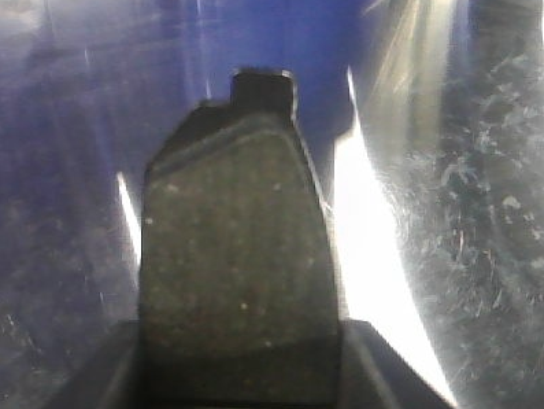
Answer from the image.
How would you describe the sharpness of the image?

The image is rather soft and grainy, with little fine detail.

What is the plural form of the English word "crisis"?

The plural is "crises".

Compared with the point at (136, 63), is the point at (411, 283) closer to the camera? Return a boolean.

True

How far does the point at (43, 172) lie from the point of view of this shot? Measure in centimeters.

38.1 cm.

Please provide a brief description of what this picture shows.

A dark, tapered object extends up from the bottom edge in front of a shiny surface with blue and grey areas and bright reflections.

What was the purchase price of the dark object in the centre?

The photo cannot show its price.

